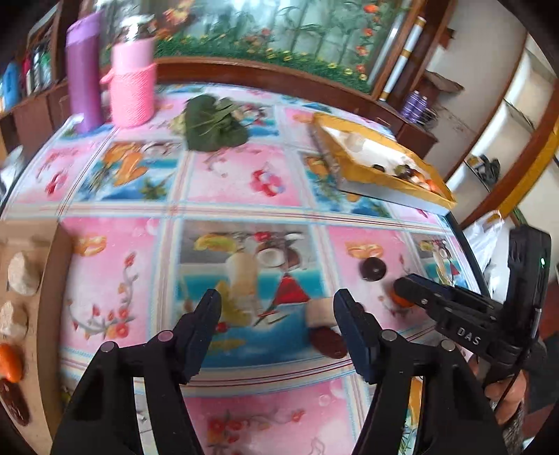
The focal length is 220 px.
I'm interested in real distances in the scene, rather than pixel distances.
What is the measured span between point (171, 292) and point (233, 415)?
102 mm

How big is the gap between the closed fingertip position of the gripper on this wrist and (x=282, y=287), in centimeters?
4.6

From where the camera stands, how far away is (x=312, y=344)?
0.15m

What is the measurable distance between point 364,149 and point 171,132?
0.35 metres

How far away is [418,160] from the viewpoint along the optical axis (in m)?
0.42

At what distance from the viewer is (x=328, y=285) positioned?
0.617 ft

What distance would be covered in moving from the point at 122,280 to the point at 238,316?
0.10 meters

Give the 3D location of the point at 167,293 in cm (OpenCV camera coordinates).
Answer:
(-8.5, 4.4, 14.5)

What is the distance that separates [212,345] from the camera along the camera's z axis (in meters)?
0.13

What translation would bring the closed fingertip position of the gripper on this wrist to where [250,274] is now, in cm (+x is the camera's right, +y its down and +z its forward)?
(-2.3, -0.3, 4.4)

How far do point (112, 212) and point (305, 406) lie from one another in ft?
0.79

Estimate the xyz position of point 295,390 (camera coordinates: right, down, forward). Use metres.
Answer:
(0.012, 0.112, 0.127)

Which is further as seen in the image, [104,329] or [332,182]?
[332,182]

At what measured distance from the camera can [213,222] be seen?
19.4 cm

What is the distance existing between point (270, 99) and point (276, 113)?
56 millimetres

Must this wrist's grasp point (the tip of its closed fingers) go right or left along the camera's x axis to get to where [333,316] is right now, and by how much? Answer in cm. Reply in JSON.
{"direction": "right", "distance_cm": 4.2}

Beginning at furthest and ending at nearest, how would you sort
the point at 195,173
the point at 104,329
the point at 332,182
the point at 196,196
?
the point at 332,182 > the point at 195,173 > the point at 196,196 > the point at 104,329

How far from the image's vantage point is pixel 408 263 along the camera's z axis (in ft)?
0.78

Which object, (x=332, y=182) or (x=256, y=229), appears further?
(x=332, y=182)

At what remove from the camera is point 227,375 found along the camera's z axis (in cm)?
12.3

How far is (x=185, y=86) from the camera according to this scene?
13.94 inches

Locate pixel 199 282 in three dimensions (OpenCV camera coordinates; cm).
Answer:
(-6.2, 3.7, 15.8)

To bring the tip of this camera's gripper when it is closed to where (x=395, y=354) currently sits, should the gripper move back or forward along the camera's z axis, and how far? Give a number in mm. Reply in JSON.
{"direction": "back", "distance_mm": 68}

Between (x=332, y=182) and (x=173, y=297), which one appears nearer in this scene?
(x=173, y=297)

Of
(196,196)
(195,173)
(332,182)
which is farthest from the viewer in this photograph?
(332,182)

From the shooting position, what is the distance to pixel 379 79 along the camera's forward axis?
3.207 ft

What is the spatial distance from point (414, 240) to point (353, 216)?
10.9 centimetres
